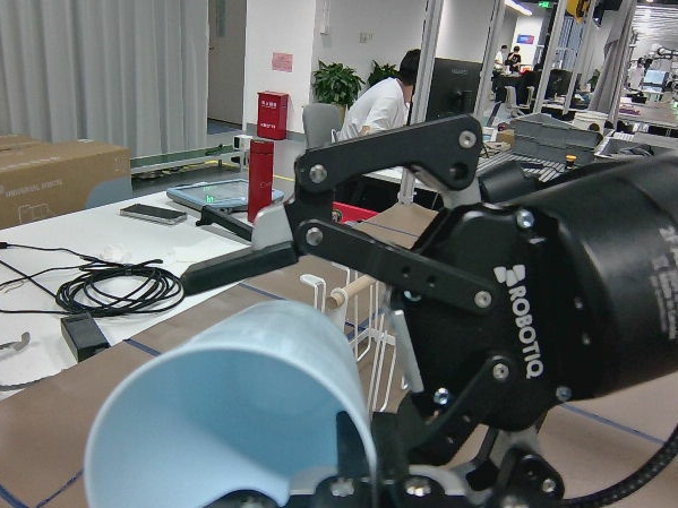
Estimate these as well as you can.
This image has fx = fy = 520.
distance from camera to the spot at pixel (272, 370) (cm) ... 20.7
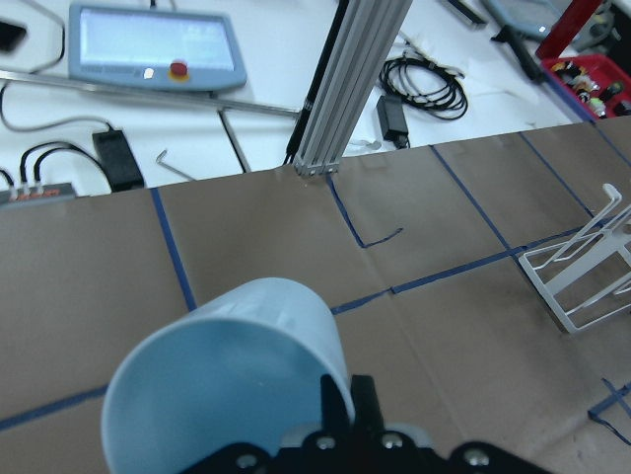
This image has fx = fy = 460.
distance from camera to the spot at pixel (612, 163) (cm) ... 96.4
